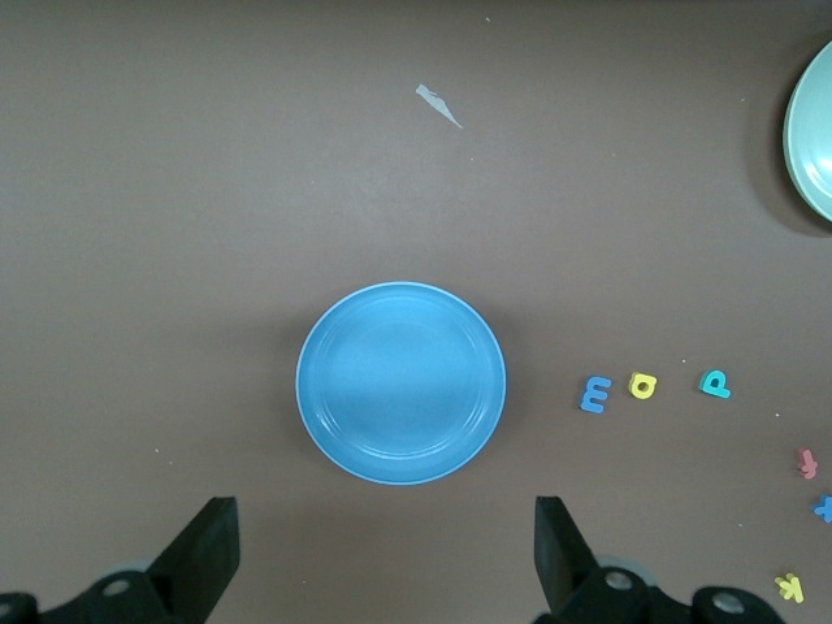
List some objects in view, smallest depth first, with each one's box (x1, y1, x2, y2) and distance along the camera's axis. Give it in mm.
blue plate: [296, 282, 506, 485]; 493 mm
blue letter: [580, 376, 612, 413]; 511 mm
yellow letter: [628, 372, 658, 399]; 518 mm
blue letter: [699, 369, 731, 399]; 523 mm

